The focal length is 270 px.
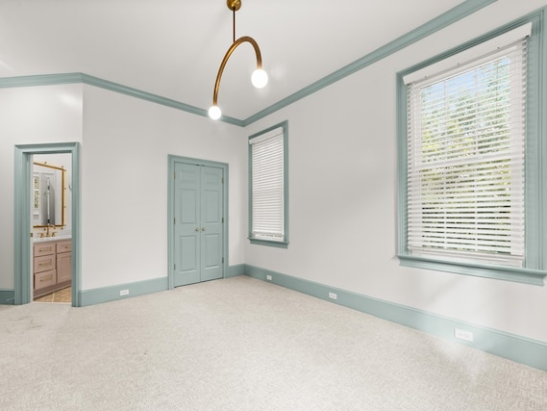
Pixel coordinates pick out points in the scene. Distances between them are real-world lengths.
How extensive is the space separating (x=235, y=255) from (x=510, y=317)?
12.9ft

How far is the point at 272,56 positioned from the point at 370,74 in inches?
46.4

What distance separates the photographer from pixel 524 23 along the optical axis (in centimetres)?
224

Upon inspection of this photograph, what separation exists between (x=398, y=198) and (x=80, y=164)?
3959mm

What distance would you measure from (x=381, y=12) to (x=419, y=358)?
308cm

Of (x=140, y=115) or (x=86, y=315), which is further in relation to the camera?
(x=140, y=115)

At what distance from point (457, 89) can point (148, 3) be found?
2917 millimetres

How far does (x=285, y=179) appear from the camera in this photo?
4394 mm

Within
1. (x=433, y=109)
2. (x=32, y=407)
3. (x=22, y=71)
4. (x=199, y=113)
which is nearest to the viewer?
(x=32, y=407)

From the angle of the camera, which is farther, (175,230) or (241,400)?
(175,230)

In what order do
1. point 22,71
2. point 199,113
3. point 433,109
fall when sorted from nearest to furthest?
point 433,109, point 22,71, point 199,113

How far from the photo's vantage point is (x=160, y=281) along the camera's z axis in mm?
4146

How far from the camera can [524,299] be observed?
2243mm

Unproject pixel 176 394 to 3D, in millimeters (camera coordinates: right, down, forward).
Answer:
(-658, 1268, 1794)

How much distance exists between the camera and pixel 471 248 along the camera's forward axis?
2.52 metres

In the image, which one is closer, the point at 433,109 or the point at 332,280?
the point at 433,109

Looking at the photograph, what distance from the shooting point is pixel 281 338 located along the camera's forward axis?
2628 mm

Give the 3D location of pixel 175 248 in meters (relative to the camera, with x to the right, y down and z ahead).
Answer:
(-1.61, 0.71, 4.36)

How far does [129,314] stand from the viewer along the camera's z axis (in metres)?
3.19

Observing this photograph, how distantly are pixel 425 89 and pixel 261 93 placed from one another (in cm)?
230

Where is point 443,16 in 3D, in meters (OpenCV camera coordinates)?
(1.58, -1.76, 2.62)

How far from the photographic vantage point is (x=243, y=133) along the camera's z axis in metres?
5.35

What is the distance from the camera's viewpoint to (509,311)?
231 cm
